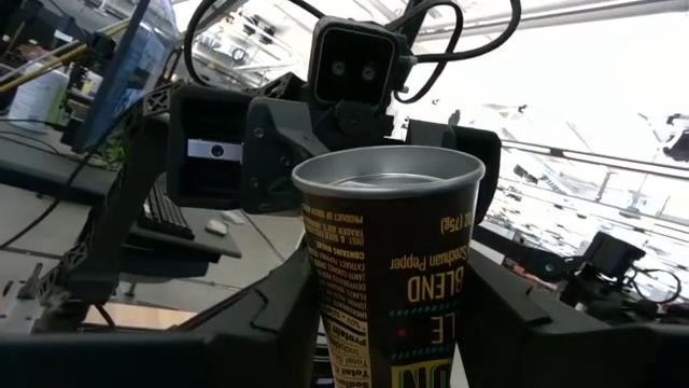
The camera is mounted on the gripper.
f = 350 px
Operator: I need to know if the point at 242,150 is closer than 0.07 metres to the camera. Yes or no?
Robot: No
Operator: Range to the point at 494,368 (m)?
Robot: 0.073 metres
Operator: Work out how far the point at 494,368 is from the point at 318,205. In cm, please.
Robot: 5.1 centimetres
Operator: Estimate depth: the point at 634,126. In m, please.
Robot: 3.225 metres
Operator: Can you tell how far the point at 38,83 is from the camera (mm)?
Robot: 1026 millimetres
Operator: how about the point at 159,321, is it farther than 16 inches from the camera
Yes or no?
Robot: Yes
